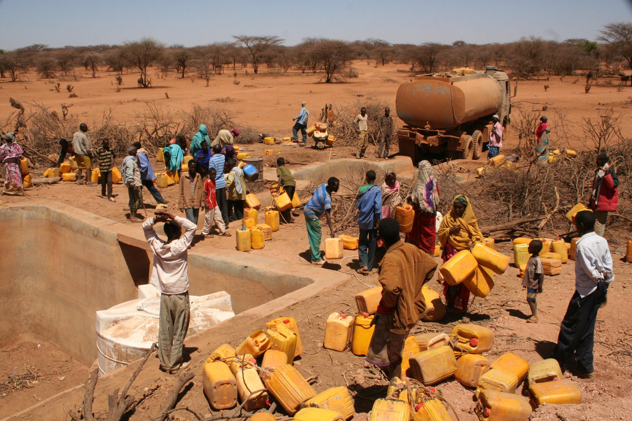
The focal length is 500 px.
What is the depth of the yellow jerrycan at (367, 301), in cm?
483.6
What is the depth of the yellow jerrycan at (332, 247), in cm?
767.2
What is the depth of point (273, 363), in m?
4.305
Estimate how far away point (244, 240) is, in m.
8.477
